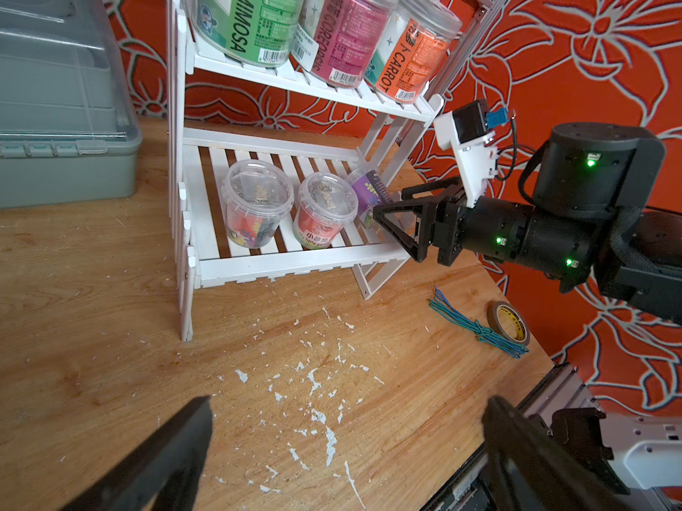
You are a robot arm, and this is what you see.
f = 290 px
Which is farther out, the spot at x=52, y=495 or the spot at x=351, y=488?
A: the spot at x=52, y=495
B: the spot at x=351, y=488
B
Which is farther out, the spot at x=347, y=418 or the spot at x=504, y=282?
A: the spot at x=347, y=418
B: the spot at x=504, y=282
B
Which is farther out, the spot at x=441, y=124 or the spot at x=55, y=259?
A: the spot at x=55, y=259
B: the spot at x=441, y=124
A
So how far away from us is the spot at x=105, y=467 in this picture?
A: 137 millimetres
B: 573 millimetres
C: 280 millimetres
C
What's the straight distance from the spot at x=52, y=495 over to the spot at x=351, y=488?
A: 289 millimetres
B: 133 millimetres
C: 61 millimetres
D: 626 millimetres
A
